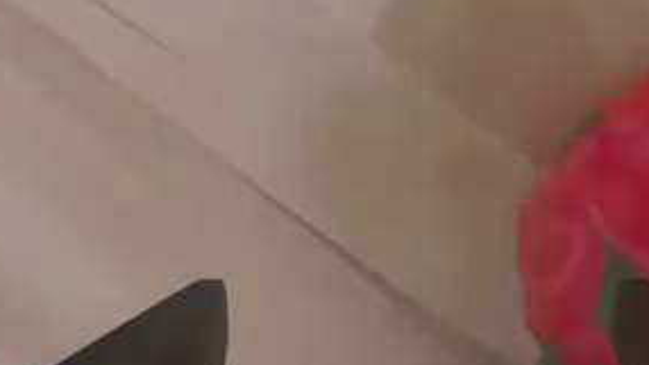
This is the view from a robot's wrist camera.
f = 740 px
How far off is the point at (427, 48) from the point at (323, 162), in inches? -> That's roughly 1.5 in.
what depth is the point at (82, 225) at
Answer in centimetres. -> That's 20.4 cm.
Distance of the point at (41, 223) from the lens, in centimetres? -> The camera is 20.7 cm from the point at (41, 223).
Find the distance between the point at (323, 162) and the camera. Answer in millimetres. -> The camera is 183 mm from the point at (323, 162).
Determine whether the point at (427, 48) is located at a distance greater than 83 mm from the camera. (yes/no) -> yes
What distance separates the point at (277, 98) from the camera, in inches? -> The point at (277, 98) sits about 7.2 in away.
